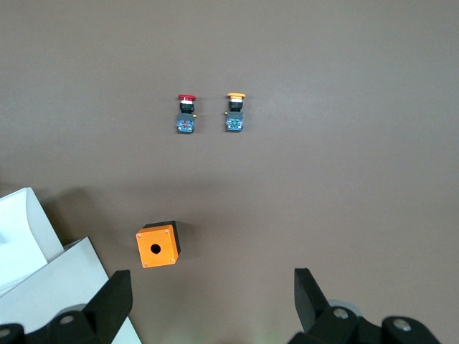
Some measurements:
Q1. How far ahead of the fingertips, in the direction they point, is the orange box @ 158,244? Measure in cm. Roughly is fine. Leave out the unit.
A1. 40

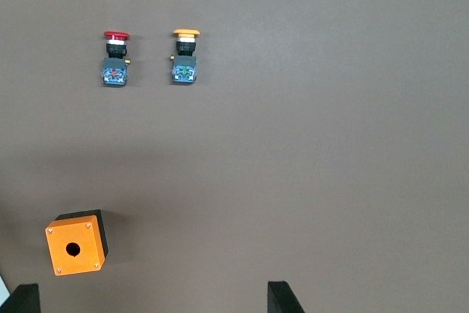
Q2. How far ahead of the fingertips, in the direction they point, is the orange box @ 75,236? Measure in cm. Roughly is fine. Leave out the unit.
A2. 40

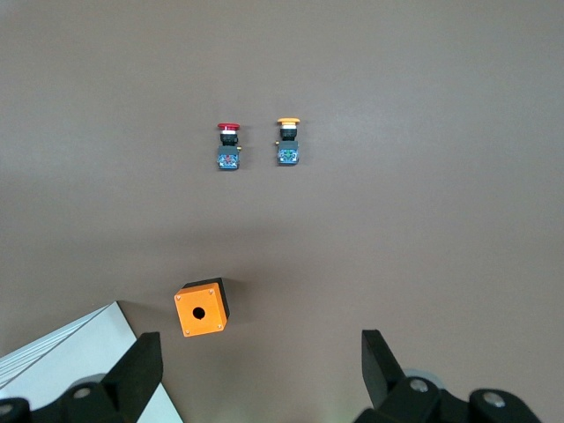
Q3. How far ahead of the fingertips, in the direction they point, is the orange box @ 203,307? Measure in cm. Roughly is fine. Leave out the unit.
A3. 40

